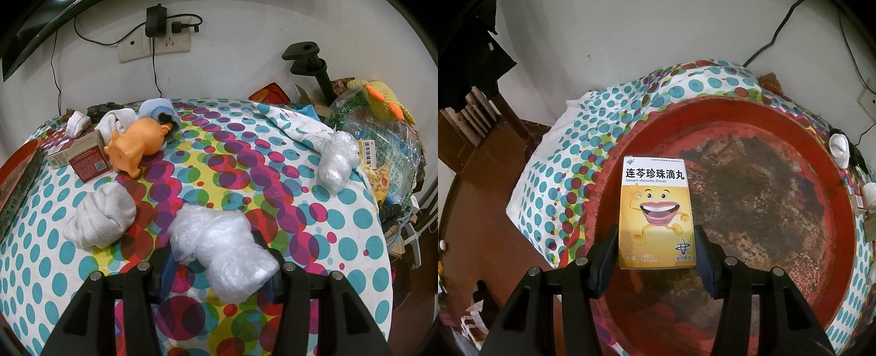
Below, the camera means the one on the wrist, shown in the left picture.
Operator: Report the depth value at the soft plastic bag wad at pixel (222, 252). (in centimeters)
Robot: 7.9 cm
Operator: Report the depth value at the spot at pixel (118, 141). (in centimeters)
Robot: 14.4 cm
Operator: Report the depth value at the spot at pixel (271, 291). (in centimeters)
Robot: 6.4 cm
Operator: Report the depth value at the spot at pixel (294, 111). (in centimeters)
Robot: 27.8 cm
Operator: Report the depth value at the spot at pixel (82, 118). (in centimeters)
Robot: 24.0 cm
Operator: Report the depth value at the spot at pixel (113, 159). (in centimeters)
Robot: 16.4 cm
